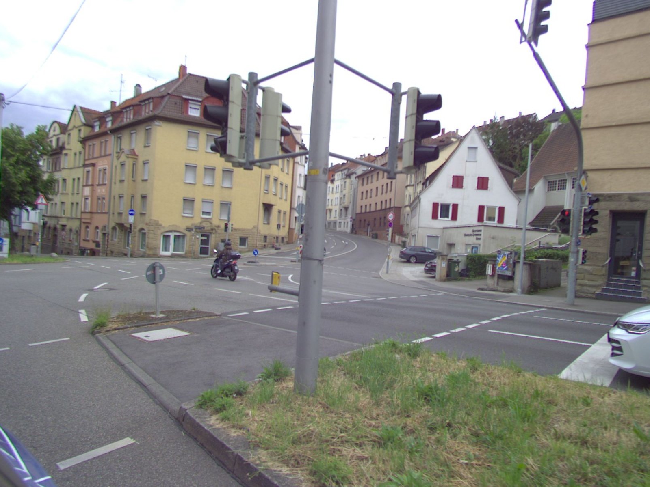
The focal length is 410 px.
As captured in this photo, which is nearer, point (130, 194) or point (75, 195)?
point (130, 194)

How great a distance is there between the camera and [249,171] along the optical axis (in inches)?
1641

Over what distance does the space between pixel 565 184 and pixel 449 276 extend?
2945cm

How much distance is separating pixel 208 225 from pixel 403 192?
36441mm

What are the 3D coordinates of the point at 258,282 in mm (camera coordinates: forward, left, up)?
(15238, 2503, -1430)

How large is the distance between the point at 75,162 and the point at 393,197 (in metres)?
46.3

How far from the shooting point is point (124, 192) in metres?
40.7

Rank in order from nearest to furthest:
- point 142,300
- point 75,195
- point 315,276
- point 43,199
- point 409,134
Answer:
point 409,134 < point 142,300 < point 315,276 < point 43,199 < point 75,195

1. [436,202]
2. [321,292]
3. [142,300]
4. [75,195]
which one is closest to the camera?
[142,300]

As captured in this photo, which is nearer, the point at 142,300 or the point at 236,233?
the point at 142,300

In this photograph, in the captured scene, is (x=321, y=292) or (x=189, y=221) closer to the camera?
(x=321, y=292)

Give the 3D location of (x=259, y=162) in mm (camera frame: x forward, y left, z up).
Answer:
(42024, 6724, 8133)

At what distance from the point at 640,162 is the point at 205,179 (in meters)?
35.1

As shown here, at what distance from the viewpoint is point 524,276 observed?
16.3 meters

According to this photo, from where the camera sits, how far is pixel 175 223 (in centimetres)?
3925

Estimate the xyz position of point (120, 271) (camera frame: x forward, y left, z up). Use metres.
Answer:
(17.55, 8.77, -1.17)

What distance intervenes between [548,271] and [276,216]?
33.5m

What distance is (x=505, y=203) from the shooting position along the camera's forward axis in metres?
38.5

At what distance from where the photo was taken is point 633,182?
45.7 ft

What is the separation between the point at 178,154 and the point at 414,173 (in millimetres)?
34423

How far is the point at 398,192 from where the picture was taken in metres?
66.6

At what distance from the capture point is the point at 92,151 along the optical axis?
4946cm

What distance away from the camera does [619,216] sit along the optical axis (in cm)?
1459
